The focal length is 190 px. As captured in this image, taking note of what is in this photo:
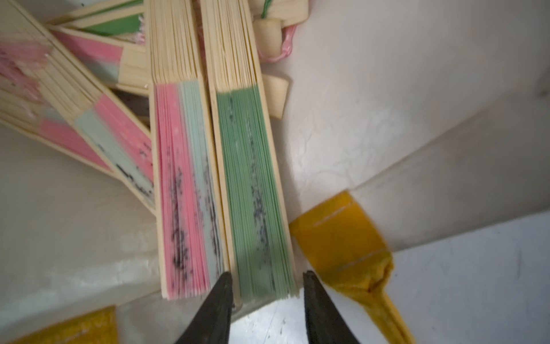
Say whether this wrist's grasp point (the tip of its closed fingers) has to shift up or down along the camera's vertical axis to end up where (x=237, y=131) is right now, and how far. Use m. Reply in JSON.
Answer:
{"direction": "up", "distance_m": 0.071}

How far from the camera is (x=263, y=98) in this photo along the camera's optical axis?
0.108 m

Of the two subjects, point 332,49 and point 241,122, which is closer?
point 241,122

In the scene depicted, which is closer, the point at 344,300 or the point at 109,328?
the point at 109,328

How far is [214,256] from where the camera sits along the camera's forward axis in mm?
96

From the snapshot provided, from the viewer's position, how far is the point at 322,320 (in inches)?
2.57

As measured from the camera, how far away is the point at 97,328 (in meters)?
0.087

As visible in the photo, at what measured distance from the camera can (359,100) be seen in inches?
4.71

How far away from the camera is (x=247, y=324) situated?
0.128 meters

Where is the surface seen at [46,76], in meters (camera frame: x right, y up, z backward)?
(-0.127, 0.051, -0.110)

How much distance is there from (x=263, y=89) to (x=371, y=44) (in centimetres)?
7.8

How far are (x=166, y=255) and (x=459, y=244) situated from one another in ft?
0.545

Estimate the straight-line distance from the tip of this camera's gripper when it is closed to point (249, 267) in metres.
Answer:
0.012

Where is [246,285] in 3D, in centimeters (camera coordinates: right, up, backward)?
(-1.1, -5.2, -9.4)

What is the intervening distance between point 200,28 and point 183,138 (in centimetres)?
6.4

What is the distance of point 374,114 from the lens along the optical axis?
0.385 feet

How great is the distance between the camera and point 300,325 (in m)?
0.123

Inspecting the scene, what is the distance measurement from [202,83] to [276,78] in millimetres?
43

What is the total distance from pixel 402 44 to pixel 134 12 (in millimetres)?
172

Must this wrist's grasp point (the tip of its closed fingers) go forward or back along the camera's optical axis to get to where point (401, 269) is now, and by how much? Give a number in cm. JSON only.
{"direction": "forward", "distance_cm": 2.4}

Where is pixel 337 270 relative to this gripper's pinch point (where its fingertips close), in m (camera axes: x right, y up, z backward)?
(0.035, 0.002, -0.006)

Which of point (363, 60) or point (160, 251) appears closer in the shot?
point (160, 251)

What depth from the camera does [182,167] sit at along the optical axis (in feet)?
0.327

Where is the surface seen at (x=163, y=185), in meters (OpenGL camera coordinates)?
(-0.052, -0.006, -0.096)

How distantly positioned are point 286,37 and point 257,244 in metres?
0.125
